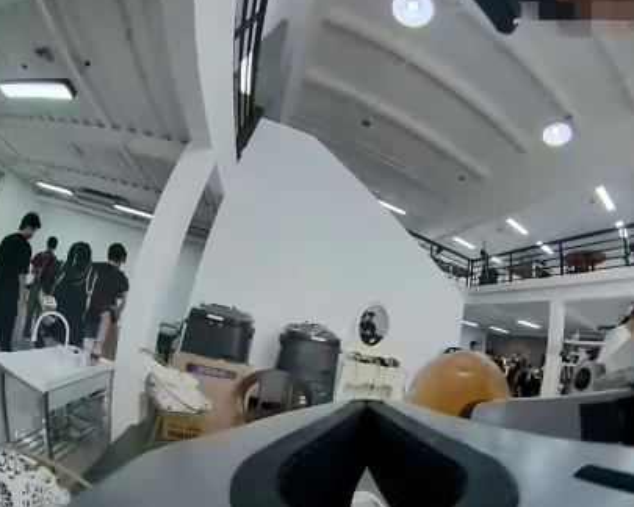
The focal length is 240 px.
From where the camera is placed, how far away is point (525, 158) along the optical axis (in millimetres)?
4489

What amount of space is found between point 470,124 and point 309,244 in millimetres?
4963

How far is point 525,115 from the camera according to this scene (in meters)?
3.689

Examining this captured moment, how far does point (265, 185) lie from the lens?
2.920m

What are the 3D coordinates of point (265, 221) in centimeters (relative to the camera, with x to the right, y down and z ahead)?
(-60.6, -37.9, 281.3)

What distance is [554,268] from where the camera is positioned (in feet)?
11.688

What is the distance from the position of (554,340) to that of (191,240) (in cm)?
738.2

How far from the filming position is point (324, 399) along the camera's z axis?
5.985 feet

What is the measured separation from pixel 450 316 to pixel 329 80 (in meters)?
5.366

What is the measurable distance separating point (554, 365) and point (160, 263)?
18.395ft

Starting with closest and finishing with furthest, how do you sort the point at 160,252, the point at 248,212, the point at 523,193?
the point at 160,252 → the point at 248,212 → the point at 523,193

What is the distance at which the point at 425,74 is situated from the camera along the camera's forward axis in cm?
398.7

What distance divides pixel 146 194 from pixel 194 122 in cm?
288.2

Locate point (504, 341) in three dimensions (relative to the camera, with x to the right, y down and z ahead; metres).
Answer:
(6.759, 3.089, 6.515)

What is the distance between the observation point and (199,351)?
1718mm

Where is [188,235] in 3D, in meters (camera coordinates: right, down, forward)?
(-2.723, -0.424, 4.895)

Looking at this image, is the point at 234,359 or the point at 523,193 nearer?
the point at 234,359

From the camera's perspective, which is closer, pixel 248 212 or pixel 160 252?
pixel 160 252

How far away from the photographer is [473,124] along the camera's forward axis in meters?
4.548

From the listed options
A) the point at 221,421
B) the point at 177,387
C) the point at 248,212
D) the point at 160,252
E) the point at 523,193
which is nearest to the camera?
the point at 177,387

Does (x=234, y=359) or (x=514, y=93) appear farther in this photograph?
(x=514, y=93)

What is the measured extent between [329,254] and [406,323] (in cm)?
142.3

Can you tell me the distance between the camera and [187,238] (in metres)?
4.889
